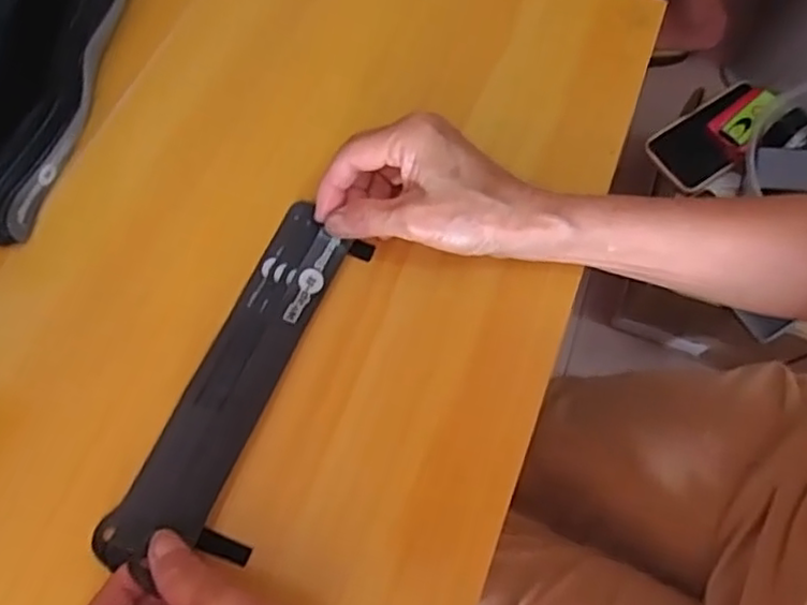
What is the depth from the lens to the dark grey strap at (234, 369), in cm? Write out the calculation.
Opposite edges: (323, 227), (114, 570)
Physical size across the view: about 20.8 cm
Size in the image = sqrt((323 - 114)^2 + (570 - 227)^2) = 402 px
Focal length: about 700 px
Distance = focal length * physical size / size in the image = 700 * 20.8 / 402 = 36.2 cm
